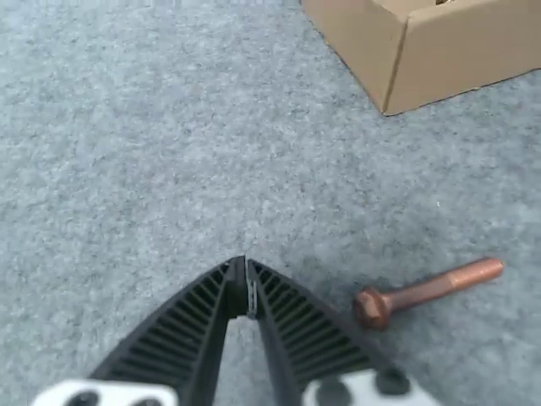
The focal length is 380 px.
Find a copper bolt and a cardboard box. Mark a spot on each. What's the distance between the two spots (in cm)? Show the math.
Copper bolt: pixel (374, 306), depth ≈ 16.5 cm
Cardboard box: pixel (416, 52), depth ≈ 20.3 cm
Gap in the image plane ≈ 12.9 cm
Depth gap = 20.3 - 16.5 = 3.8 cm
Distance = √(gap in the image plane² + depth gap²) = √(12.9² + 3.8²) = 13.4 cm
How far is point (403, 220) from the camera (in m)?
0.205
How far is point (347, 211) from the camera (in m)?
0.209
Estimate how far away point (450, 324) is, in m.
0.176
